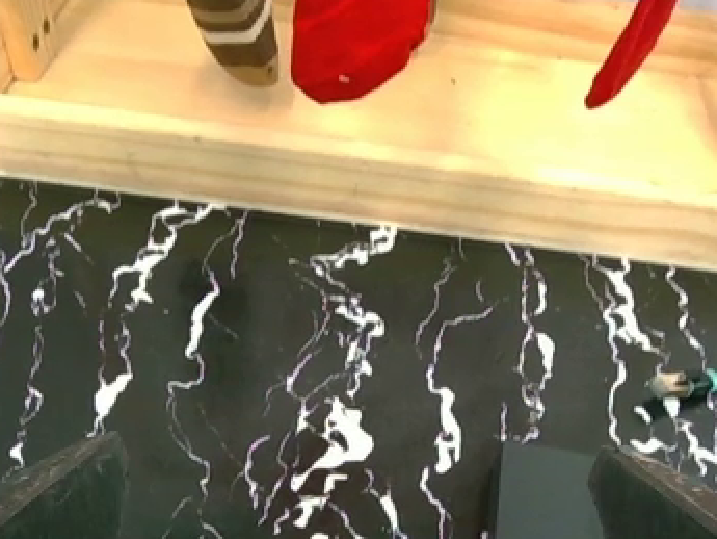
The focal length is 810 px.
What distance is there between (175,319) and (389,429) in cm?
13.7

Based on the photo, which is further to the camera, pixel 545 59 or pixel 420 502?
pixel 545 59

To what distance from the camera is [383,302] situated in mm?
478

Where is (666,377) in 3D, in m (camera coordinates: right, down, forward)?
(0.174, 0.061, 0.450)

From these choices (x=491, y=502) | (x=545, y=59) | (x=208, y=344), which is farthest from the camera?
(x=545, y=59)

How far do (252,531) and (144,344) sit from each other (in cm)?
12.8

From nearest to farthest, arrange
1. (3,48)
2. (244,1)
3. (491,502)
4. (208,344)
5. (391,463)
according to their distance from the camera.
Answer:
(491,502) → (391,463) → (208,344) → (244,1) → (3,48)

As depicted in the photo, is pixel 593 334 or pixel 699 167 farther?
pixel 699 167

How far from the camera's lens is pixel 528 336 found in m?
0.468

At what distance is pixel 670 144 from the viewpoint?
0.601 m

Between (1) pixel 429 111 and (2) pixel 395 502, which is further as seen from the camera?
(1) pixel 429 111

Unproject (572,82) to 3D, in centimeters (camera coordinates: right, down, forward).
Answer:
(16.7, -14.5, 64.6)

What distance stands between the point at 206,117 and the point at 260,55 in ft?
0.233

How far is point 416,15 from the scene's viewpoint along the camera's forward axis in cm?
37.5

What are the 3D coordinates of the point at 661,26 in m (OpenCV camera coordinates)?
(0.118, -0.094, 0.322)

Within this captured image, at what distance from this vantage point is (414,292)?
1.592ft

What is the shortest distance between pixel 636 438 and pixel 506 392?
0.074 meters

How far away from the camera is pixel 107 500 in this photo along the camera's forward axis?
0.445ft

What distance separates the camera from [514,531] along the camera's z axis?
352 millimetres

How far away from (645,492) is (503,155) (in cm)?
47.1

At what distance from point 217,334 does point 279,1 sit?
0.327 m

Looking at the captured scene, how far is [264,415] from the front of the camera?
1.367ft

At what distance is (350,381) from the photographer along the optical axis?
1.430 ft
